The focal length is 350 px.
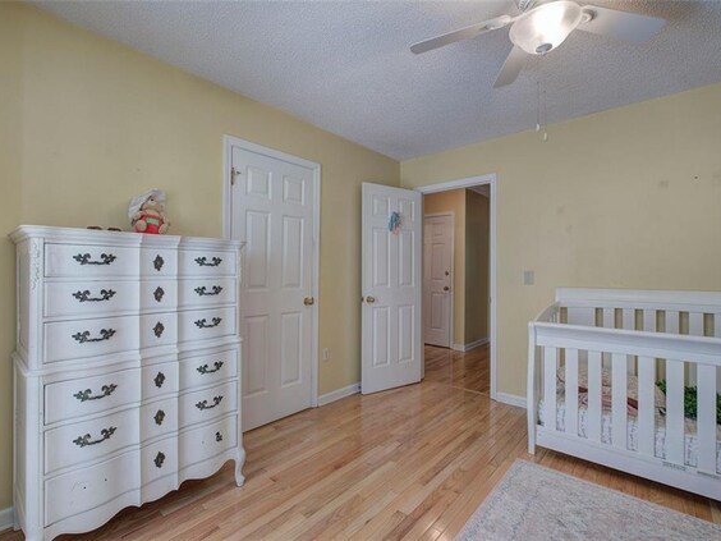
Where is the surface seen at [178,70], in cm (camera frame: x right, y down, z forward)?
(-112, -122, 208)

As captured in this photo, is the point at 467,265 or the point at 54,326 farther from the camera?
the point at 467,265

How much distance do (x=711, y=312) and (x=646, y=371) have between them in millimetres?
847

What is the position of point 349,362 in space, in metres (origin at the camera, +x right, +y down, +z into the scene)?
(-0.11, 0.87, 3.30)

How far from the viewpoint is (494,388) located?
320cm

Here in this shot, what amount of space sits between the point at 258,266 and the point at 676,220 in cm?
292

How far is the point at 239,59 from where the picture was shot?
1.99 meters

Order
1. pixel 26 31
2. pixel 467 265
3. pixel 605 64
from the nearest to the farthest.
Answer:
pixel 26 31 → pixel 605 64 → pixel 467 265

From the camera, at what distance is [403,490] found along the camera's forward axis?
1.86 m

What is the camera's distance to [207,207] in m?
2.25

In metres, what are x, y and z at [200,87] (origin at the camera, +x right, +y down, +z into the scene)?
(-1.04, -1.18, 2.19)

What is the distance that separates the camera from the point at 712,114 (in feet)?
7.81

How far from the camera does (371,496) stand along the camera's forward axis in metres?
1.80

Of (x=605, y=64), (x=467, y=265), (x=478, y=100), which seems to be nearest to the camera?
(x=605, y=64)

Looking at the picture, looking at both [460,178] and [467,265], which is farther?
[467,265]

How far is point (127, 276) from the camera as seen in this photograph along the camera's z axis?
145 centimetres

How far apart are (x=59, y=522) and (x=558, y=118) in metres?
3.81

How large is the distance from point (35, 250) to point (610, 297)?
3.39 m

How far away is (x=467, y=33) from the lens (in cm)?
142

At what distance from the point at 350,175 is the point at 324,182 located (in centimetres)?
37

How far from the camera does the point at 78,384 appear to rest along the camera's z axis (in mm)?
1314

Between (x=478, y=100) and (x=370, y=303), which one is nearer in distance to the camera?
(x=478, y=100)

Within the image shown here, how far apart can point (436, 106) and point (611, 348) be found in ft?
6.36
